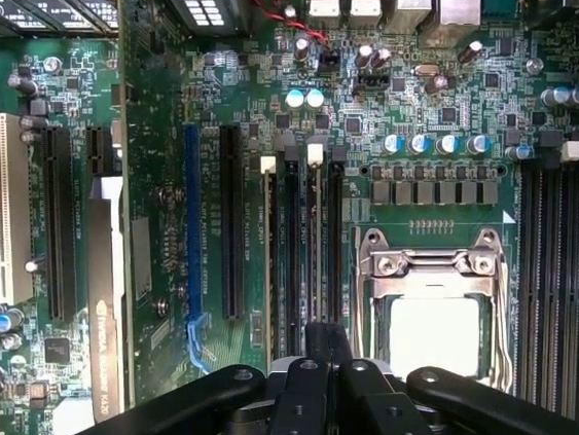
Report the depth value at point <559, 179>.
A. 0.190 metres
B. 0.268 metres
A.
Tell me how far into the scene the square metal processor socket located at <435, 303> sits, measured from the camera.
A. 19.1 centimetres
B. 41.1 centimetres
A.
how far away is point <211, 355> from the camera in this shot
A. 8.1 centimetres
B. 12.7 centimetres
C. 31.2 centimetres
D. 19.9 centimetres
D.
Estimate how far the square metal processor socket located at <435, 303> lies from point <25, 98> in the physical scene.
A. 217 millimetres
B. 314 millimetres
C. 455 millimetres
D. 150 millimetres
A.
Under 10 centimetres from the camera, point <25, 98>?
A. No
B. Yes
A.
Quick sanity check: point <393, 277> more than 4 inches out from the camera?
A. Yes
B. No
A.
